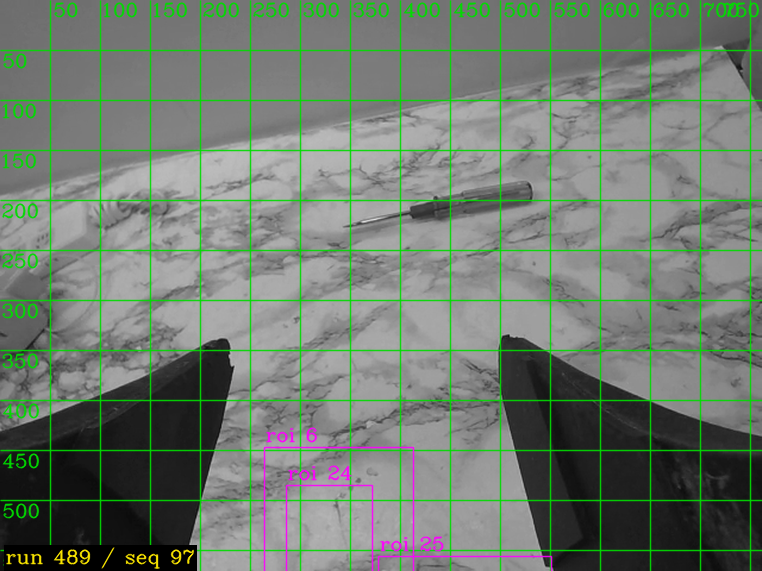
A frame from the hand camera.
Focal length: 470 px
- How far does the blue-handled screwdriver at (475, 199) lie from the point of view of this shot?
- 46.1cm
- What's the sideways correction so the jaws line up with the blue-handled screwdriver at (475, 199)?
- right: 9.7cm
